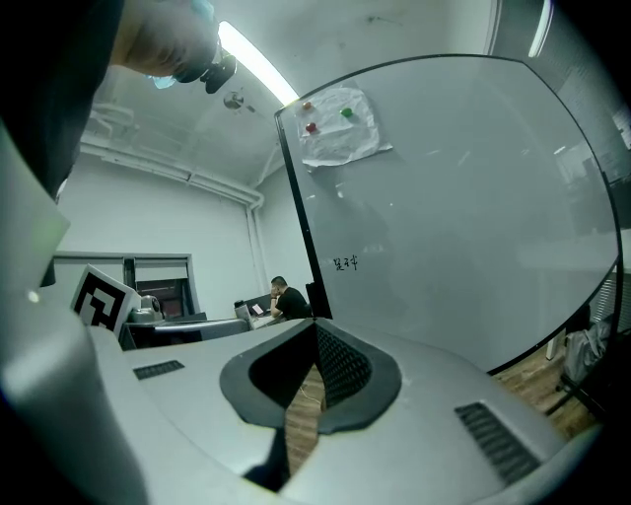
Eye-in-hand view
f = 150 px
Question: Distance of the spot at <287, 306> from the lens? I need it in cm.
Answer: roughly 171.8 cm

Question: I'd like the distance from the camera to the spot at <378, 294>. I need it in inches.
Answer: roughly 10.7 in

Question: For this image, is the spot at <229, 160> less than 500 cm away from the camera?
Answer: yes

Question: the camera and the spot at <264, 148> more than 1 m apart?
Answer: yes

